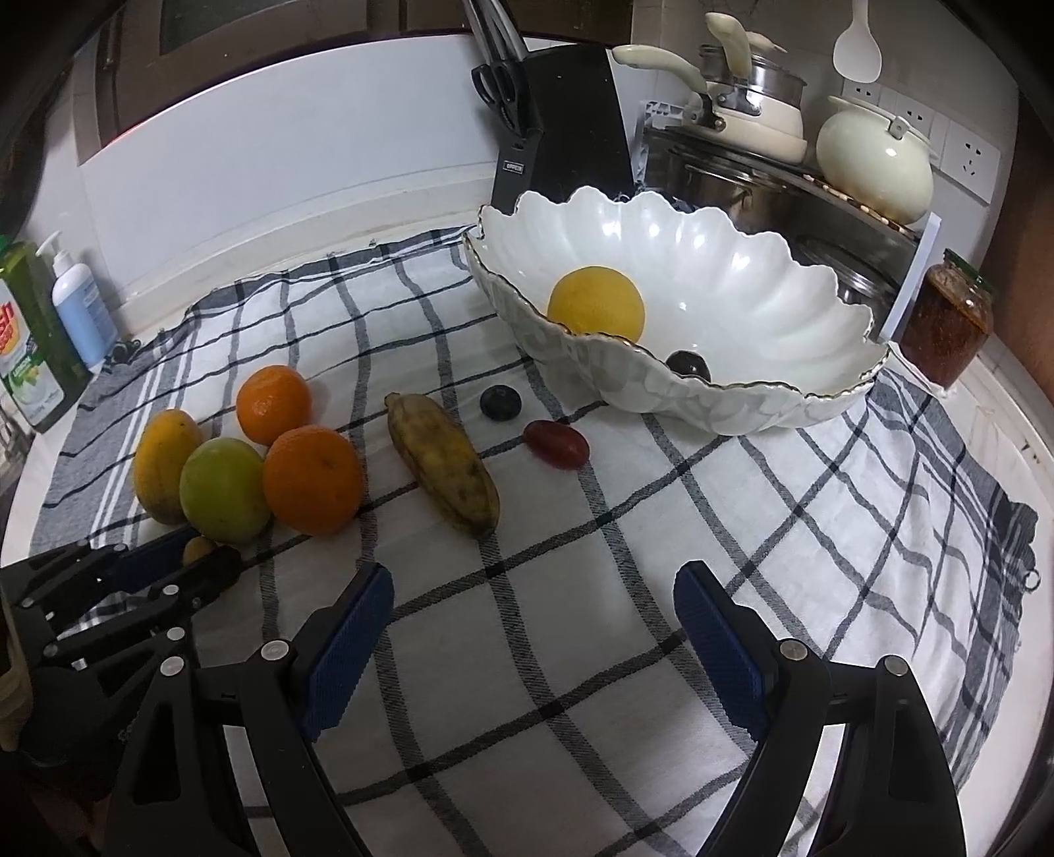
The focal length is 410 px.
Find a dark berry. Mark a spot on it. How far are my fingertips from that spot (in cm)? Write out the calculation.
Where the fingertips would meet: at (536, 565), depth ≈ 12.9 cm
Dark berry: at (499, 403), depth ≈ 20.8 cm
Ahead = object depth - fingertip depth = 20.8 - 12.9 = 7.9 cm
Right of the fingertips ≈ -1.8 cm
Down from the fingertips ≈ -6.2 cm
Distance = √(ahead² + right² + down²) = √(7.9² + (-1.8)² + (-6.2)²) = 10.2 cm
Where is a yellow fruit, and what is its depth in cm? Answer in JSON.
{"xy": [594, 298], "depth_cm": 19.6}
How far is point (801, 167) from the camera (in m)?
0.33
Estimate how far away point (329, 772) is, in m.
0.10
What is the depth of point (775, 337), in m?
0.27
